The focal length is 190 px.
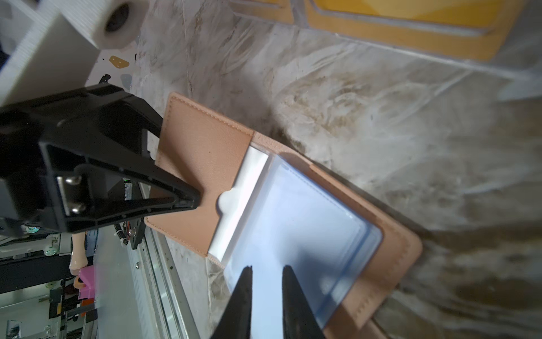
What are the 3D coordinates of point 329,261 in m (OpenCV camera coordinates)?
(0.029, 0.041, 0.090)

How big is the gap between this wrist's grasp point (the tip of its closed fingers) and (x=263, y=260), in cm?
2.4

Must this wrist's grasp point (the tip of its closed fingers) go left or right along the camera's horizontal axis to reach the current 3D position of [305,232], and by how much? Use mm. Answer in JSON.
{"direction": "right", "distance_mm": 21}

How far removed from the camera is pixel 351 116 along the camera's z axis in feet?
0.316

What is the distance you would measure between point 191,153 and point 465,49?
139mm

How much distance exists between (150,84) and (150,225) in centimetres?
30.9

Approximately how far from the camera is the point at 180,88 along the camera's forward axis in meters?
0.255

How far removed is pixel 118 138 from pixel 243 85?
107 mm

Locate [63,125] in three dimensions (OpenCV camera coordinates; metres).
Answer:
(-0.107, -0.021, 0.099)

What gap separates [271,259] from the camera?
0.114 metres

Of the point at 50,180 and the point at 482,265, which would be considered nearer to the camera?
the point at 482,265

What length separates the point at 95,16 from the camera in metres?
0.093

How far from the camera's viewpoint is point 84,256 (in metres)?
0.686

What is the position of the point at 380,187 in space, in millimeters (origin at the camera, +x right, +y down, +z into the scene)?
(51, 8, 85)

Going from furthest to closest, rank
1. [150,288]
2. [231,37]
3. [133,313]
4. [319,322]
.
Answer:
[133,313] → [150,288] → [231,37] → [319,322]

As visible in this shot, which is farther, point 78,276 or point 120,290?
point 78,276

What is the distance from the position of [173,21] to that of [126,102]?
0.754ft

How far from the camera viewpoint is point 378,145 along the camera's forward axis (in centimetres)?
8.7

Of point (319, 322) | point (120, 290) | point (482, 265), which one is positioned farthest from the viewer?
point (120, 290)

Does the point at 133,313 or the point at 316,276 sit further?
the point at 133,313

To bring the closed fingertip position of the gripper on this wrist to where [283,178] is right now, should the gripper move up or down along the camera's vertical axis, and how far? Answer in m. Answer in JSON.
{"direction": "up", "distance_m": 0.045}

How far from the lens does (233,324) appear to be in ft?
0.202

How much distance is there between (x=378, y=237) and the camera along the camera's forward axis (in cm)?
7.7

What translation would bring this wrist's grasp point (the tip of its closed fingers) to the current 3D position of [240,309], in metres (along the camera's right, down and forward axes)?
(-0.009, -0.004, -0.027)

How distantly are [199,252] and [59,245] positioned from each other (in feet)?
4.332

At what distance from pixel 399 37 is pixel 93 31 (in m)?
0.145

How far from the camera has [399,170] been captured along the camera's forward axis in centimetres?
8.1
